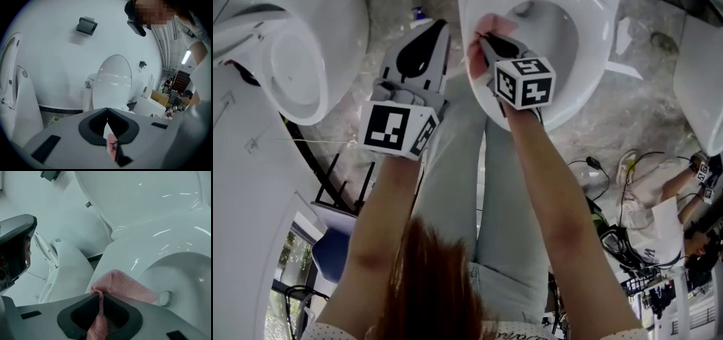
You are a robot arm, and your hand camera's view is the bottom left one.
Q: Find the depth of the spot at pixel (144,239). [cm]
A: It's about 14.9 cm away.
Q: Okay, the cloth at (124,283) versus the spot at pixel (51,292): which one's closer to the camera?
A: Going with the cloth at (124,283).
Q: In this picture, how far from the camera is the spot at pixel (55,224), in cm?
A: 69.1 cm or so.
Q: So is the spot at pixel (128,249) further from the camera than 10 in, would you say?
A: No
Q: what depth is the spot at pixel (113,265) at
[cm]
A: I'd say 13.8 cm.
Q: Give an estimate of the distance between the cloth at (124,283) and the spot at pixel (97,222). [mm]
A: Straight line: 598 mm.
